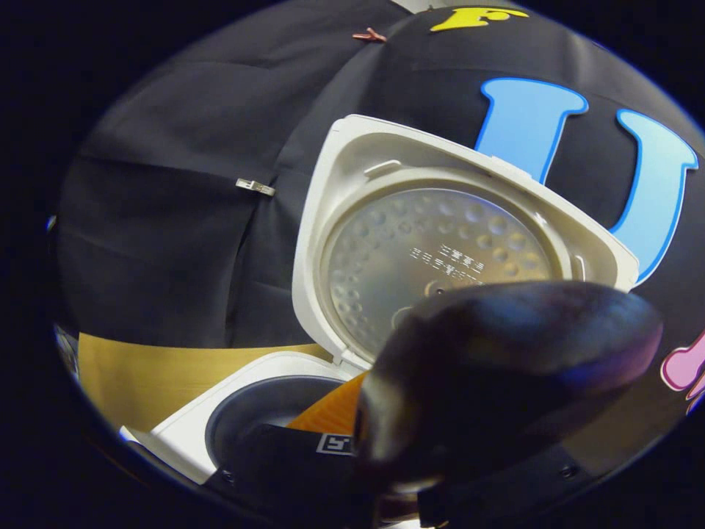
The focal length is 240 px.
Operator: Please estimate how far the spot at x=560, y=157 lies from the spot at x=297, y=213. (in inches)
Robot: 13.9 inches
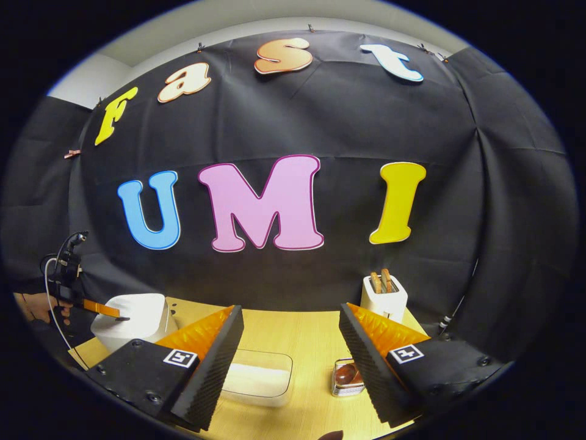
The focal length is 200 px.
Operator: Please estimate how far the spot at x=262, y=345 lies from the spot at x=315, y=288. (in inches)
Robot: 11.6 inches
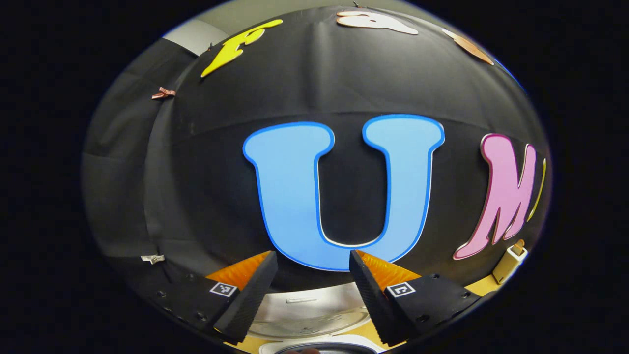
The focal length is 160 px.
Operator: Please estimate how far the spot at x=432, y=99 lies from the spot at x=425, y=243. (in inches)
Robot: 11.8 inches
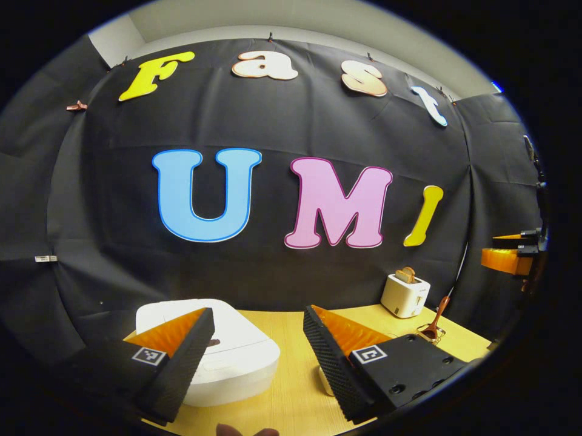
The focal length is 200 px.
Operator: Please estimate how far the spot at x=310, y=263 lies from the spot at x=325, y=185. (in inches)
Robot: 11.6 inches
